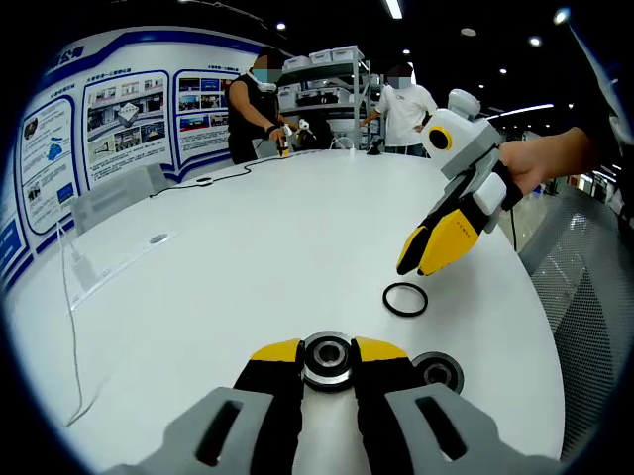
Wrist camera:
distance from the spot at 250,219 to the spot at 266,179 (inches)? 12.8
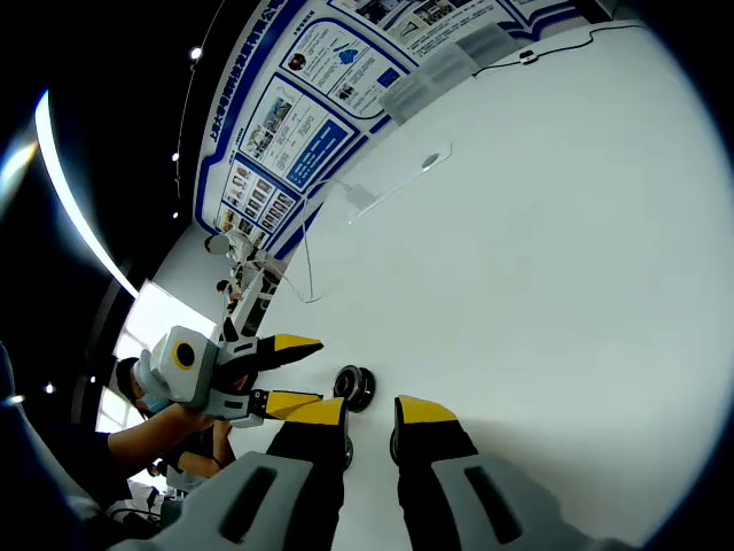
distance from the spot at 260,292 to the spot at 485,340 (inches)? 86.0
